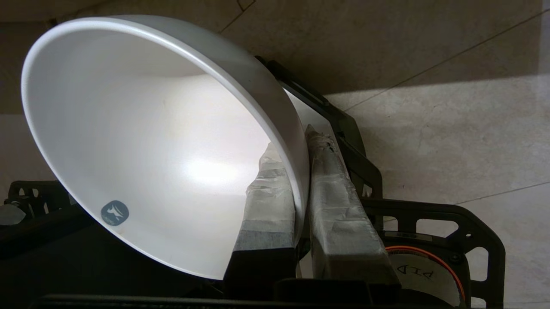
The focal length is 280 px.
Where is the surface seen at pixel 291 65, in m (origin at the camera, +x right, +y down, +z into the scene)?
(0.039, -0.228, 0.690)

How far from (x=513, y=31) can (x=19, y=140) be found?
50.90 inches

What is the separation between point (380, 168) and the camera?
2.319ft

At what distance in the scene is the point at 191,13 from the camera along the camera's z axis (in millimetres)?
735

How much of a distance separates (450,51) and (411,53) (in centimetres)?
7.1

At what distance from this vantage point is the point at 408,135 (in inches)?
25.59

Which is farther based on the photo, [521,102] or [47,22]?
[47,22]

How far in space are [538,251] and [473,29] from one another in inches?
21.26

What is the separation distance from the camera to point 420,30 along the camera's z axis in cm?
55.8

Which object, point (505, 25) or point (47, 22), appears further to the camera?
point (47, 22)

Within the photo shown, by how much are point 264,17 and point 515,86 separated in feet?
1.81

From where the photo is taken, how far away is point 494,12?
503mm

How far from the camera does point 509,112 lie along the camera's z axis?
556 mm

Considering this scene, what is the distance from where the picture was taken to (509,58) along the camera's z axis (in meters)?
0.52

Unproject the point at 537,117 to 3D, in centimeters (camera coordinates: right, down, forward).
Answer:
(51.7, -7.7, 54.2)

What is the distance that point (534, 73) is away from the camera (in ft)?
1.69

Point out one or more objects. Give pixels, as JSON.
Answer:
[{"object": "dish", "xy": [142, 137]}]

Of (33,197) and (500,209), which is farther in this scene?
(500,209)
